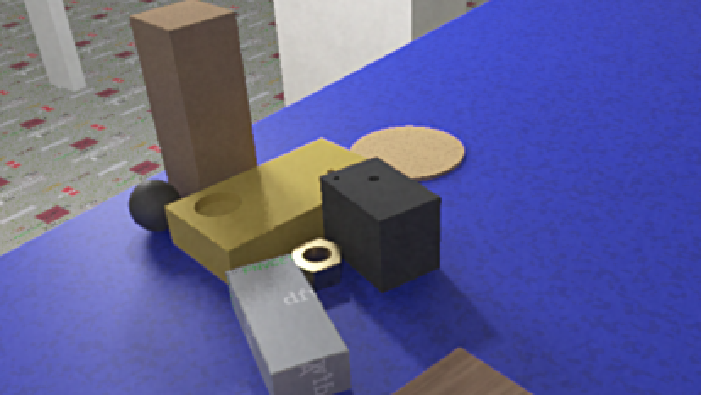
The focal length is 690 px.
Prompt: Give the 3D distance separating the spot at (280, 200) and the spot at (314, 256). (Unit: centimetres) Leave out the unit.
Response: 5.0

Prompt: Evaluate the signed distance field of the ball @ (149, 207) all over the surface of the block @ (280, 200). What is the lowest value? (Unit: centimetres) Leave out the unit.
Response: 0.7

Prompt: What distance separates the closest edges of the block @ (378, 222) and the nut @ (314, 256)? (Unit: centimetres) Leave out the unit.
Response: 0.5

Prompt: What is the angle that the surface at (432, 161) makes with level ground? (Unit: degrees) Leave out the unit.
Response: 0

